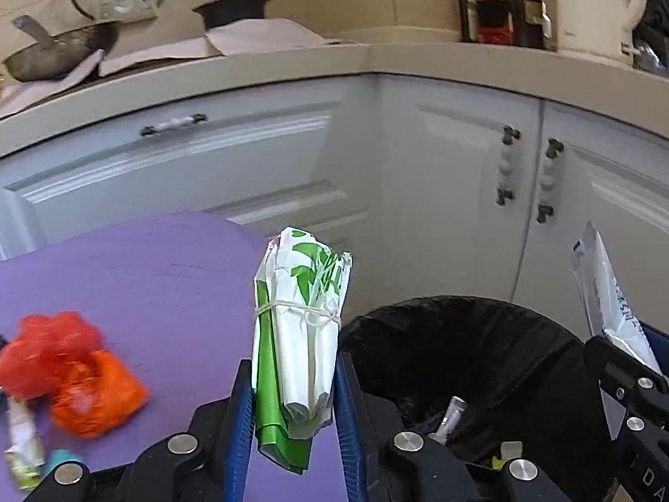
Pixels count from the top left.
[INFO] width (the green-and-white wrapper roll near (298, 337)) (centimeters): 2.6
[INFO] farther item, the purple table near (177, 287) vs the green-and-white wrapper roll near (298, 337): purple table
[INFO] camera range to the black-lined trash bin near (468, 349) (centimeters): 35.4
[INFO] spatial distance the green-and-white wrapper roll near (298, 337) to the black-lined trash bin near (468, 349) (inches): 11.9
